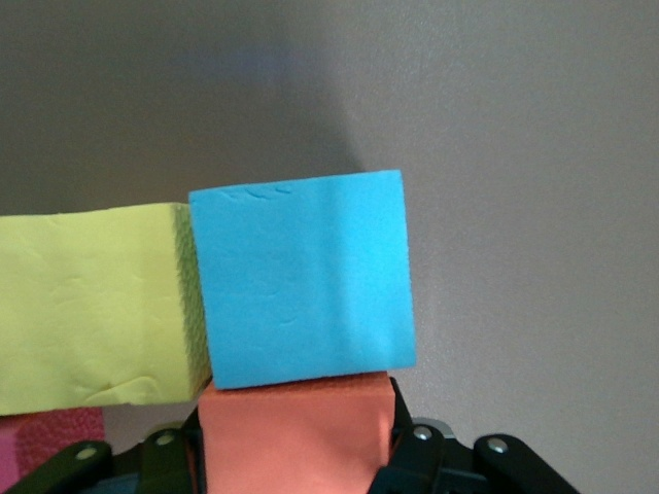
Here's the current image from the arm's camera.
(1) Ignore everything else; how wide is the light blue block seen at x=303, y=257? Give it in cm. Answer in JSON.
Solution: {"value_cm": 6.0}
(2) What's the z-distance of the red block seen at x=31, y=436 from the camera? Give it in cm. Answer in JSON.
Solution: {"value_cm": 12.4}
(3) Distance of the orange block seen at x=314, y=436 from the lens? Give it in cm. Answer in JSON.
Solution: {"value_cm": 11.8}
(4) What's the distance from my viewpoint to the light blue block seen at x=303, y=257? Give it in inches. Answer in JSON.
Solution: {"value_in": 4.5}
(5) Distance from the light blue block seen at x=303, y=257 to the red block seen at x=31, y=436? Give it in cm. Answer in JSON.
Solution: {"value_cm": 10.4}
